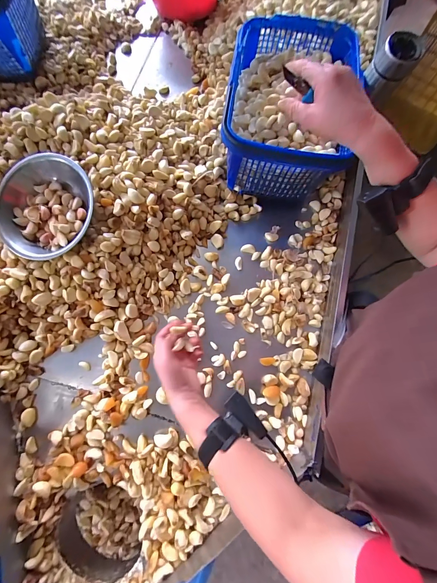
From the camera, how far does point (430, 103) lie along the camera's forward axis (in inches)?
53.62

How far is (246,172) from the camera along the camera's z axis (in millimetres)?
517

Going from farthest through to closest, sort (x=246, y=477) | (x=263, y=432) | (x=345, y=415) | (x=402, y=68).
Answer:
(x=402, y=68) > (x=263, y=432) > (x=246, y=477) > (x=345, y=415)

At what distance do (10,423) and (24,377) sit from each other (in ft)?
0.274

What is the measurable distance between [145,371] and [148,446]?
129 millimetres

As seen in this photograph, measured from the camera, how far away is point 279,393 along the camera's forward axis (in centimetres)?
50.6

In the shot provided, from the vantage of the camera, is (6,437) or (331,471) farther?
(6,437)

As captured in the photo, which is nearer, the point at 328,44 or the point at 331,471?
the point at 331,471

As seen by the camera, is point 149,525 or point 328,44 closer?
point 149,525

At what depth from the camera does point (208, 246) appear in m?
0.589

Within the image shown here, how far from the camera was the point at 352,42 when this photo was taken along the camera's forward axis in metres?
0.501

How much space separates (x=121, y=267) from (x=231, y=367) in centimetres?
28.4

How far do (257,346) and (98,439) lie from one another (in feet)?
1.090

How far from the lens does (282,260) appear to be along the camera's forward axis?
56.8 cm

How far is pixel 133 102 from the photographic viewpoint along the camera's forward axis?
590 millimetres

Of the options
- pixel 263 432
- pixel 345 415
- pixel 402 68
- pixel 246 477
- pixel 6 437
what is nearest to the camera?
pixel 345 415

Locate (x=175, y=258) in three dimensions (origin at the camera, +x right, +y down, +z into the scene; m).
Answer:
(-0.091, -0.071, 0.572)

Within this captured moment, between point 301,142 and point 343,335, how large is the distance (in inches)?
13.71

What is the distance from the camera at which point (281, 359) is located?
531mm

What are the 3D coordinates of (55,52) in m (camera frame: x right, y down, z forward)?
(-0.404, -0.593, 0.649)

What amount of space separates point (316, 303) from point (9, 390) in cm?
60.0

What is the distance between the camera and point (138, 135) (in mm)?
559

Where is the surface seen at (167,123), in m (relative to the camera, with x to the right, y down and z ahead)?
(-0.114, -0.376, 0.599)
